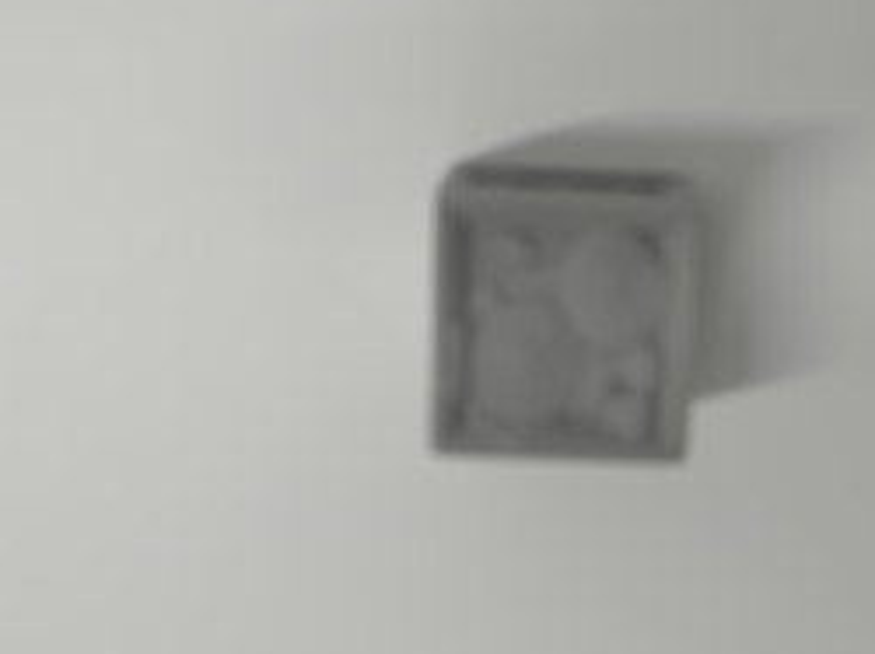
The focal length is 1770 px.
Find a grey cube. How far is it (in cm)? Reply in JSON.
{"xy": [568, 260], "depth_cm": 35.6}
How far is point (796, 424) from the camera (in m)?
0.415
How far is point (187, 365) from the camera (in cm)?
41.3
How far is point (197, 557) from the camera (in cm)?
42.6
